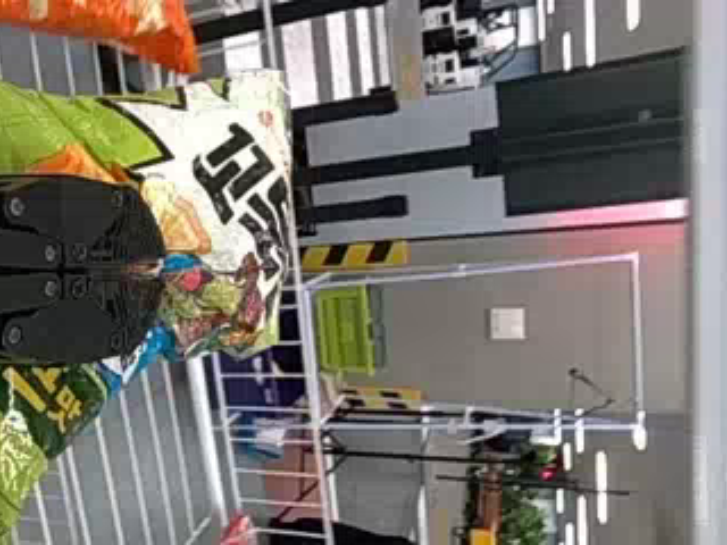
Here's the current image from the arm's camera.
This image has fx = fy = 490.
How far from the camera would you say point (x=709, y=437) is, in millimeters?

About 301 millimeters

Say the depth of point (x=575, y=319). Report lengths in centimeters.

About 190.4 centimeters

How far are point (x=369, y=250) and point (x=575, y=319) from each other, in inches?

About 33.0 inches

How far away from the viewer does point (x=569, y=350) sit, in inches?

About 75.8 inches

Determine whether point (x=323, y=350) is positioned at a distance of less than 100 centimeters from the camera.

No

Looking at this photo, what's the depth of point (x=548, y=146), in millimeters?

About 1144 millimeters

